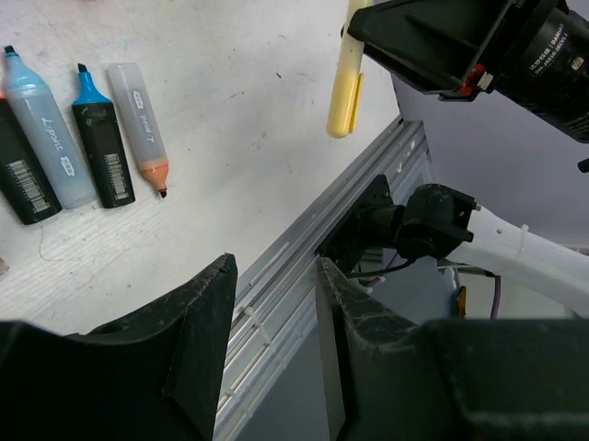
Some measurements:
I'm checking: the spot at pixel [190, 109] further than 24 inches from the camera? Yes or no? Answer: No
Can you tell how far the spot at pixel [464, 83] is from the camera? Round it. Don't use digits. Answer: Nine inches
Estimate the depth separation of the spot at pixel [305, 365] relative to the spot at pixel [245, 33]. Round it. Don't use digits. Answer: Four inches
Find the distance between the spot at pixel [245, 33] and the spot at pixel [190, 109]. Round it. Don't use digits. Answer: Four inches
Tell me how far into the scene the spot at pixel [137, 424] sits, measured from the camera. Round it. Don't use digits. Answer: Three inches
